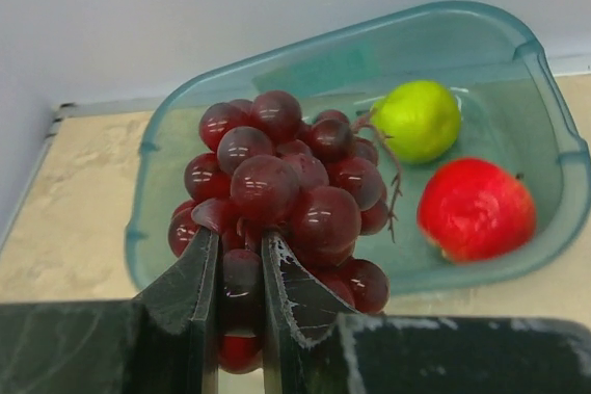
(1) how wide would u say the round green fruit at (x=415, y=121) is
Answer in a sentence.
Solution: To fit around the round green fruit at (x=415, y=121), the fingers should spread 6.7 cm.
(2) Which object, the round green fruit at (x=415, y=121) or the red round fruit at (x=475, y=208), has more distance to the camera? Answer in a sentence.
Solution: Measured from the camera, the farther of the round green fruit at (x=415, y=121) and the red round fruit at (x=475, y=208) is the round green fruit.
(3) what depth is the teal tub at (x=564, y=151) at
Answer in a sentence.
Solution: The camera sees the teal tub at (x=564, y=151) at a depth of 29.3 cm.
